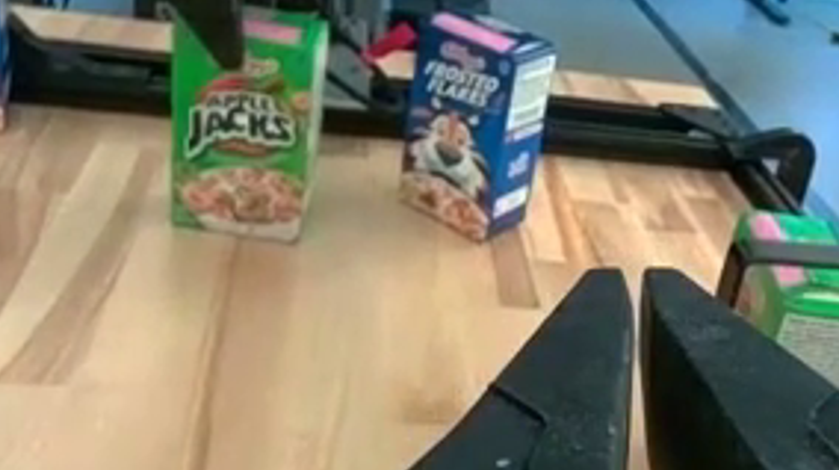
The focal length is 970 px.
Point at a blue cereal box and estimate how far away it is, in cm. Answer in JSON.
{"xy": [485, 63], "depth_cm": 55.0}
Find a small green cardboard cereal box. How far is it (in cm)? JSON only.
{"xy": [249, 113], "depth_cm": 50.9}
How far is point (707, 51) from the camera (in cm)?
409.3
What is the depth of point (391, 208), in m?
0.601
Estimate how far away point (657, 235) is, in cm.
64.1
